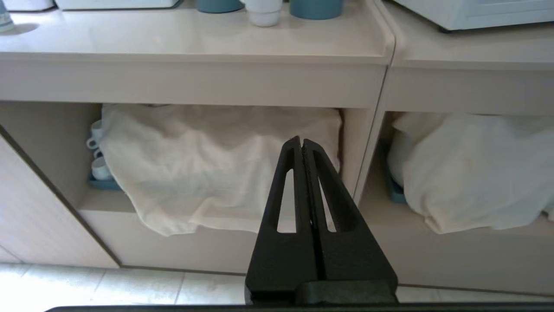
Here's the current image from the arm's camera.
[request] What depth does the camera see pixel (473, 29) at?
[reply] 521 millimeters
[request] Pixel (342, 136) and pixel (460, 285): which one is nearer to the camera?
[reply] Pixel (342, 136)
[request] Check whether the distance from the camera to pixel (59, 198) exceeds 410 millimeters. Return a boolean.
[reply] True
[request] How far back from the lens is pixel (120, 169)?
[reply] 808 millimeters
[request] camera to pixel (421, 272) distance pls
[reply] 943 millimeters
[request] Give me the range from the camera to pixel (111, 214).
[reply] 839 millimeters
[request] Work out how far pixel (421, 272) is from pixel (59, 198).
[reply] 1142 millimeters
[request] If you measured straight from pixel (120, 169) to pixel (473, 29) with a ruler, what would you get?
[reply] 911 millimeters
